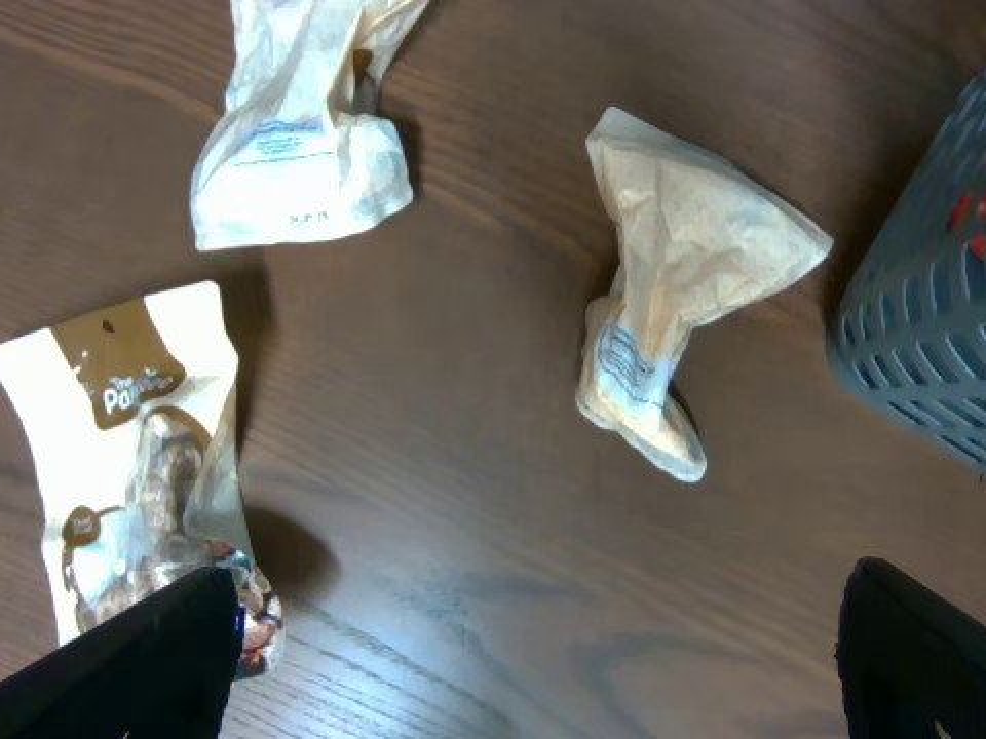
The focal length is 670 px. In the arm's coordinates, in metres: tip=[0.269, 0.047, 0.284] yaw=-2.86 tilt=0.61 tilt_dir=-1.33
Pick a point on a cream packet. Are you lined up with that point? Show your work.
Cream packet: pixel (298, 177)
Going straight down, the gripper lands at: (482, 506)
Error right in the image ≈ -0.103 m
Error up in the image ≈ 0.178 m
Image right, in the arm's axes = (cos(yaw), sin(yaw)) = (cos(-2.86), sin(-2.86)) = (-0.961, -0.278)
Image up, in the arm's axes = (-sin(yaw), cos(yaw)) = (0.278, -0.961)
Move = error right * image right + error up * image up = -0.103 * (-0.961, -0.278) + 0.178 * (0.278, -0.961) = (0.148, -0.142) m
New position = tip + move = (0.269, 0.047) + (0.148, -0.142) = (0.417, -0.095) m
Distance to move = sqrt(0.148^2 + (-0.142)^2) = 0.205 m
Lined up (within 0.02 m)? 0.205 >= 0.02, so no
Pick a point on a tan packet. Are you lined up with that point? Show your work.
Tan packet: pixel (116, 380)
Going straight down, the gripper lands at: (482, 506)
Error right in the image ≈ -0.210 m
Error up in the image ≈ 0.069 m
Image right, in the arm's axes = (cos(yaw), sin(yaw)) = (cos(-2.86), sin(-2.86)) = (-0.961, -0.278)
Image up, in the arm's axes = (-sin(yaw), cos(yaw)) = (0.278, -0.961)
Move = error right * image right + error up * image up = -0.210 * (-0.961, -0.278) + 0.069 * (0.278, -0.961) = (0.221, -0.008) m
New position = tip + move = (0.269, 0.047) + (0.221, -0.008) = (0.490, 0.039) m
Distance to move = sqrt(0.221^2 + (-0.008)^2) = 0.221 m
Lined up (within 0.02 m)? 0.221 >= 0.02, so no
